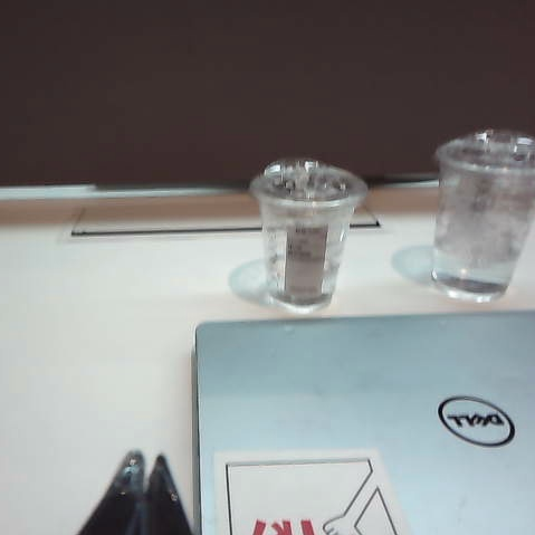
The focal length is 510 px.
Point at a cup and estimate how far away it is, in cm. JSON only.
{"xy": [307, 198], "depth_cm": 40.1}
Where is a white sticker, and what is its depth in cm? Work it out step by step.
Pixel: (305, 491)
Edges: (217, 493), (393, 493)
Size in the image = 393 − 217 = 176 px
Actual size ≈ 9.0 cm
Depth = focal length × actual size ÷ size in the image = 510 × 9.0 ÷ 176 = 26.1 cm
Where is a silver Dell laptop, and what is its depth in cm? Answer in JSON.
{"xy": [424, 402], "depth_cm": 31.5}
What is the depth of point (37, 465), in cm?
30.8
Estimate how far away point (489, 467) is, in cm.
27.1
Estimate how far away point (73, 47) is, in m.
0.64
